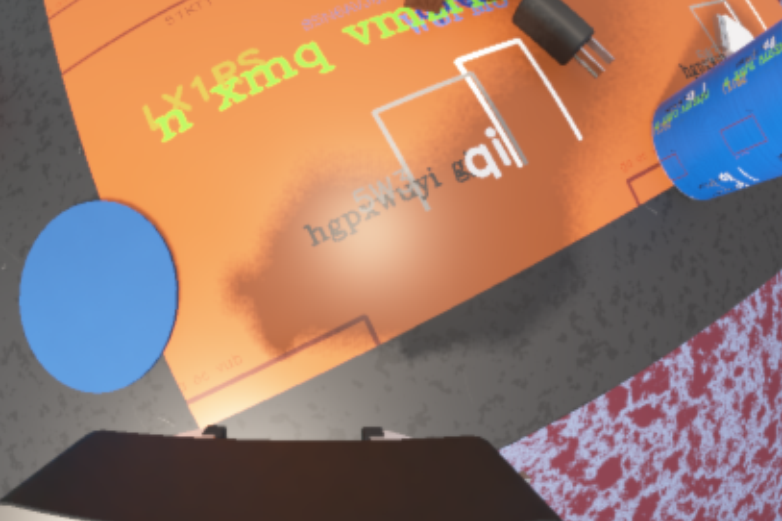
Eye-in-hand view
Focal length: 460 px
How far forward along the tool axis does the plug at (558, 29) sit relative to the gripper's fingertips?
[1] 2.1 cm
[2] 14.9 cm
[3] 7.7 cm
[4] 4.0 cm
[4]
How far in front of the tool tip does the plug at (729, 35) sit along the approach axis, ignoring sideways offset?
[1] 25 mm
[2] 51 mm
[2]
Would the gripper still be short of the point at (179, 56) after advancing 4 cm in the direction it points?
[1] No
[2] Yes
[2]
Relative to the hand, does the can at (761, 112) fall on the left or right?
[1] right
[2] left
[1]
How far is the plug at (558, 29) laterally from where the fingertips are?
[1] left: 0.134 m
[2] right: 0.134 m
[2]
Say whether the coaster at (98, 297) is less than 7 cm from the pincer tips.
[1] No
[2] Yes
[1]
